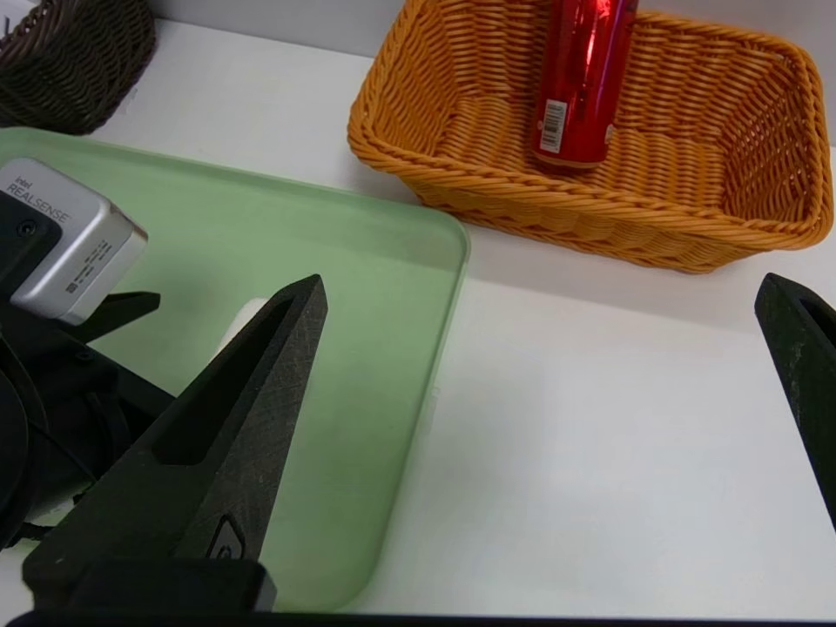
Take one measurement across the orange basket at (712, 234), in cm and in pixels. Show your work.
True span ~ 29.8 cm
Edge pixels: (371, 65), (831, 182)
Span in pixels = sqrt((831 - 371)**2 + (182 - 65)**2) = 475 px
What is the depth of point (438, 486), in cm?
32.4
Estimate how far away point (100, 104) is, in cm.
43.8
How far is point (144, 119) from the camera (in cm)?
45.7
